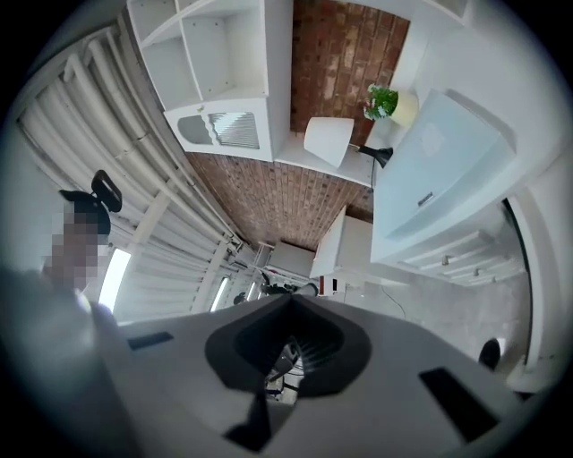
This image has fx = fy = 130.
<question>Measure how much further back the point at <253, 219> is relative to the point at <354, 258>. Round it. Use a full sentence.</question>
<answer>Subtracting the depth of the point at <354, 258> from that of the point at <253, 219> gives 1.3 m.</answer>
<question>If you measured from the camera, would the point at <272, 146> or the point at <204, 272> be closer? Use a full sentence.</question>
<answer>Of the point at <272, 146> and the point at <204, 272>, the camera is closer to the point at <272, 146>.</answer>
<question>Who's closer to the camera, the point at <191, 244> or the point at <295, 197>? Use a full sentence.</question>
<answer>The point at <191, 244> and the point at <295, 197> differ in depth, and the closer of them is the point at <295, 197>.</answer>
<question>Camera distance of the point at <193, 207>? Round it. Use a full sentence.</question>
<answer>From the lens, the point at <193, 207> is about 1.7 m away.</answer>
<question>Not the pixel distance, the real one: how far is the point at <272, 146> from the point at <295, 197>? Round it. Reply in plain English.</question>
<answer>Straight-line distance, the point at <272, 146> to the point at <295, 197>: 0.8 m.</answer>
